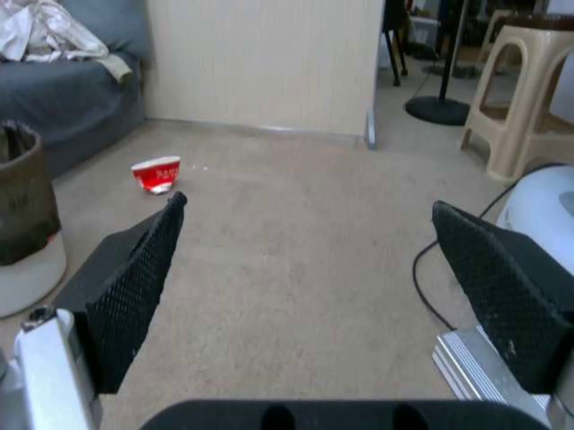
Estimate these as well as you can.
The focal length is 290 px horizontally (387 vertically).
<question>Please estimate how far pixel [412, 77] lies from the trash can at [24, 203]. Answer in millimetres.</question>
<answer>about 2629 millimetres</answer>
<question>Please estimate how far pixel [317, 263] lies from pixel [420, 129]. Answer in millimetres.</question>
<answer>about 1080 millimetres</answer>
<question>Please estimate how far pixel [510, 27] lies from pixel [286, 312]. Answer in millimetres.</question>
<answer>about 1143 millimetres</answer>
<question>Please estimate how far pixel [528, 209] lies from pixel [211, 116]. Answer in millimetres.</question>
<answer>about 1342 millimetres</answer>
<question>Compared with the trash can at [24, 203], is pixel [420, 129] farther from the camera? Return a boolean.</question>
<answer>true</answer>
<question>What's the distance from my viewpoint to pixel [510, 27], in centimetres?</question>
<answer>about 105.5 centimetres</answer>
